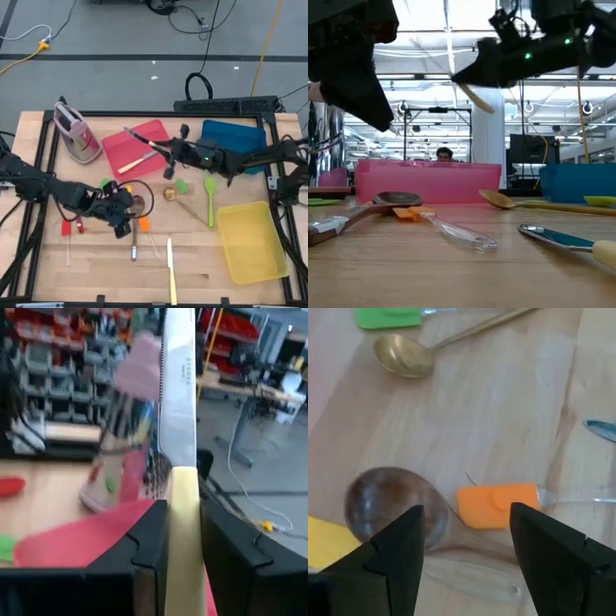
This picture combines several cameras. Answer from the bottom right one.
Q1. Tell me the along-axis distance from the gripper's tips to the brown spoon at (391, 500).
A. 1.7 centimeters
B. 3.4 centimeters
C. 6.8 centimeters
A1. C

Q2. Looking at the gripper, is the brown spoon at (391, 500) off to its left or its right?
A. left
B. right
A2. A

